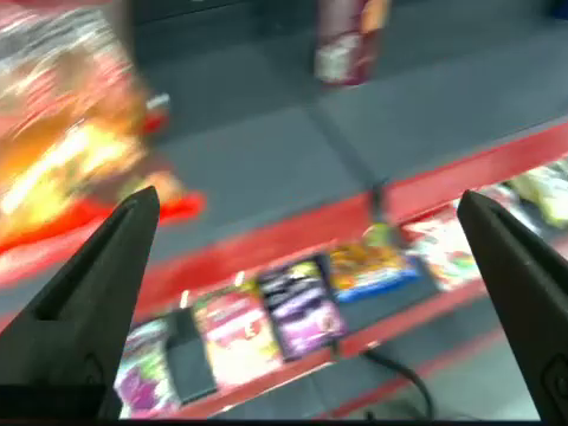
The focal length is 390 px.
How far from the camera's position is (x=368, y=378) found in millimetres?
1018

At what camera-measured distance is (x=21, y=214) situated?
0.992 feet

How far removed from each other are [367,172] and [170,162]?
190mm

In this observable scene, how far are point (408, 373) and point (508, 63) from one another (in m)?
0.815

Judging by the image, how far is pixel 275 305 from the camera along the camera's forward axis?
71.0 centimetres

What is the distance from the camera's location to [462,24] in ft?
1.762

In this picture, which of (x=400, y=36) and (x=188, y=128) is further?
(x=400, y=36)

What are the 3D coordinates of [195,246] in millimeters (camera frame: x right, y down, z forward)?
(-73, 28, 322)

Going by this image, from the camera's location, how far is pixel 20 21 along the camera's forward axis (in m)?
0.309

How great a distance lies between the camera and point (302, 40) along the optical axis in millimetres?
522

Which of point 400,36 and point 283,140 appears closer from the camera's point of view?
point 283,140

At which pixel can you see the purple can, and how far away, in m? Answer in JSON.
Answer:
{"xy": [348, 43], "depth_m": 0.416}

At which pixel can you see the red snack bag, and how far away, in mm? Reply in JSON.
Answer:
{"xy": [45, 130], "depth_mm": 305}

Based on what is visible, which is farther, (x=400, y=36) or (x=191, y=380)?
(x=191, y=380)

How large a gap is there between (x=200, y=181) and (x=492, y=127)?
29.8 cm

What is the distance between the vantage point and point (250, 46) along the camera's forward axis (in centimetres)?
51.6

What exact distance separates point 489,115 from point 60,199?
41.3cm

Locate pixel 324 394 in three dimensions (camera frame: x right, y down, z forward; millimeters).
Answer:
(103, 463, 993)

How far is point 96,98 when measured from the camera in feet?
1.027
